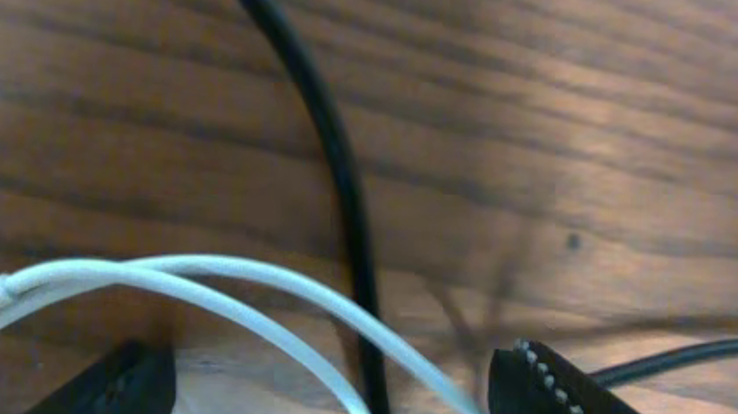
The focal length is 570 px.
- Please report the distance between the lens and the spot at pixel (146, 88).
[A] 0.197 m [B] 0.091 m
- B
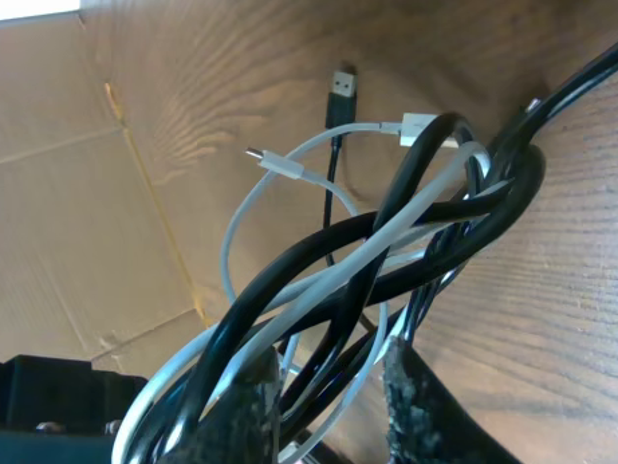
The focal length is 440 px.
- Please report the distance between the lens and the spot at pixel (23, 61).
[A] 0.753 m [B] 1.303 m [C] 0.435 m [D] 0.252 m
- A
